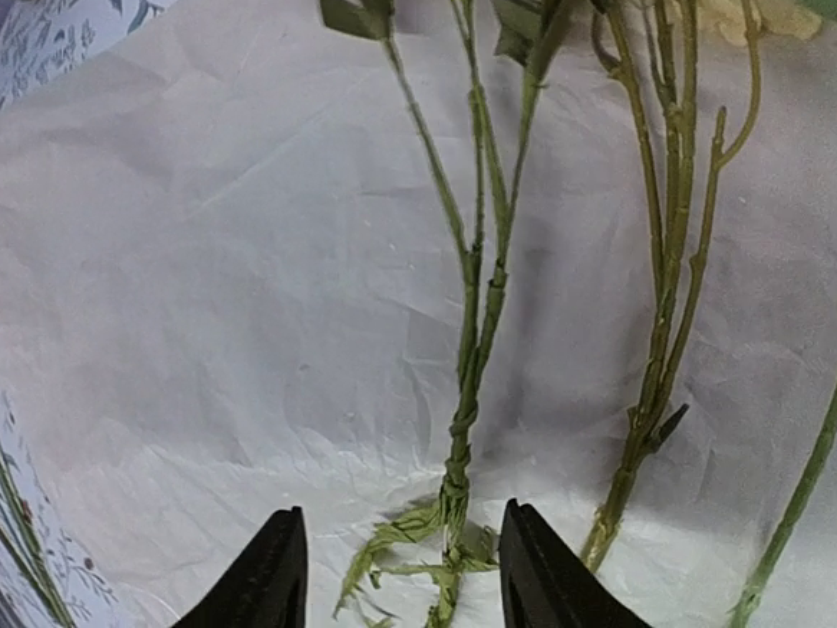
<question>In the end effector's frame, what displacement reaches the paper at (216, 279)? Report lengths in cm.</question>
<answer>left: 6.8, then up: 1.3, then forward: 9.6</answer>
